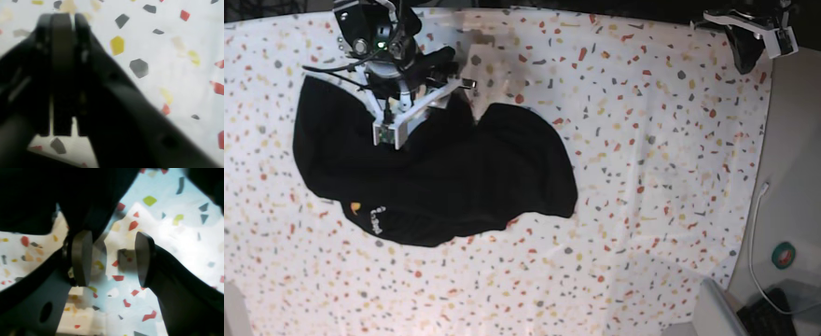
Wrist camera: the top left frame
Operator: What is the depth value of point x=184, y=70, in cm? Tell me briefly.
Robot: Maybe 22.4 centimetres.
Operator: If I'm looking through this camera, how far away is the table located at x=190, y=15, in cm? Answer in a sentence.
Robot: It's 23.5 centimetres away.
Operator: which of point x=157, y=126 and point x=214, y=94 does the camera see from farther away
Answer in a sentence.
Robot: The farther one is point x=214, y=94.
Operator: From where this photo was taken, how far away is point x=168, y=67, in cm? Answer in a sentence.
Robot: It's 22.2 centimetres away.
Operator: Checking: how far is point x=220, y=2 from my camera right now, in cm? Tell me briefly.
Robot: 24.1 centimetres.
Operator: Point x=157, y=126 to the table located at x=190, y=15, how far, in cm? Tell me briefly.
Robot: Straight line: 18.1 centimetres.
Operator: Quick one: depth of point x=187, y=95, in cm? Tell me briefly.
Robot: Around 22.0 centimetres.
Operator: distance camera point x=42, y=11
[cm] Answer in a sentence.
Robot: I'd estimate 21.7 centimetres.
